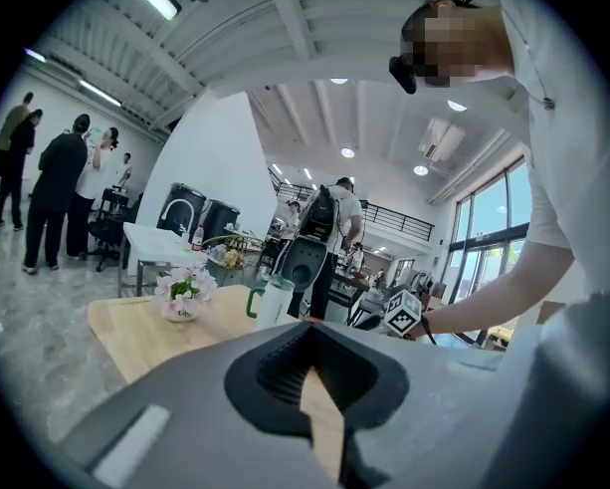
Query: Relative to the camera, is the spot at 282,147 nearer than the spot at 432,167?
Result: no
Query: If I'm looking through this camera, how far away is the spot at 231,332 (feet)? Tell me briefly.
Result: 1.5 ft from the camera.
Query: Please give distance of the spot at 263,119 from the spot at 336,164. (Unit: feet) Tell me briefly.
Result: About 14.1 ft.
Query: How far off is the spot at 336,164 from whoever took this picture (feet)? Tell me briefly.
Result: Maybe 21.4 ft.
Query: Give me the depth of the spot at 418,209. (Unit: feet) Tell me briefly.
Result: 17.3 ft.
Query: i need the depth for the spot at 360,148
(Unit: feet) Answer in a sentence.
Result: The camera is 19.1 ft from the spot at 360,148.
